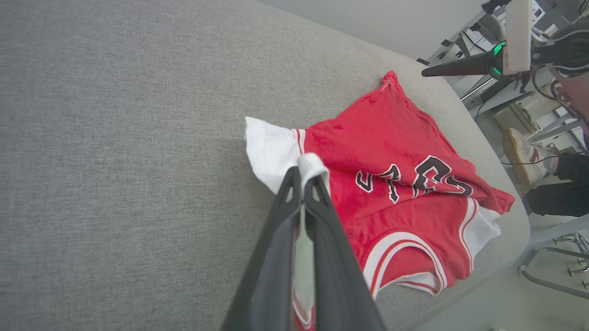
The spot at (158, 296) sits 14.4 cm from the camera.
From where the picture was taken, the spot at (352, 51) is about 41.0 cm away.
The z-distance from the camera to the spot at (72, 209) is 13.9 cm.
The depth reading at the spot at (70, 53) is 17.8 cm.
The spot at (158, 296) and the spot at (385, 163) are 24.4 cm apart.
